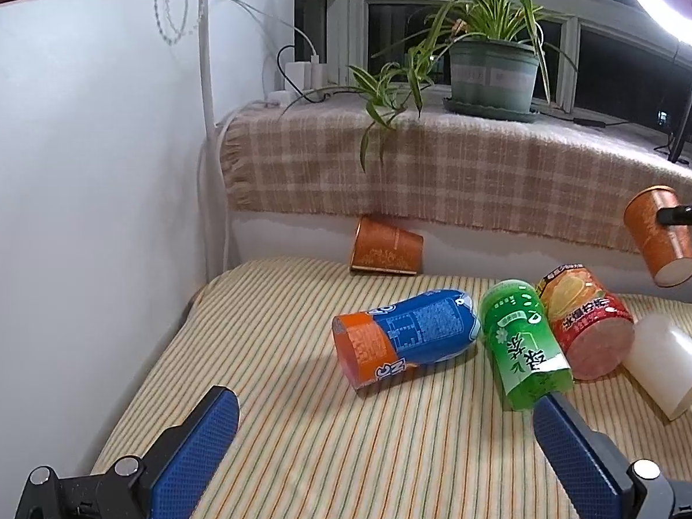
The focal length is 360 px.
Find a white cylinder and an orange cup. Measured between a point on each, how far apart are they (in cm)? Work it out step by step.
White cylinder: pixel (665, 360), depth ≈ 24.7 cm
Orange cup: pixel (382, 247), depth ≈ 42.4 cm
Gap in the image plane ≈ 28.5 cm
Depth gap = 42.4 − 24.7 = 17.7 cm
Straight-line distance = √(gap in the image plane² + depth gap²) = √(28.5² + 17.7²) = 33.5 cm
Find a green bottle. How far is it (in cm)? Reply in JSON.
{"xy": [530, 363], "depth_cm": 25.5}
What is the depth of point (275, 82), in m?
0.548
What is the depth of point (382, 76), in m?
0.342
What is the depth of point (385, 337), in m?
0.279
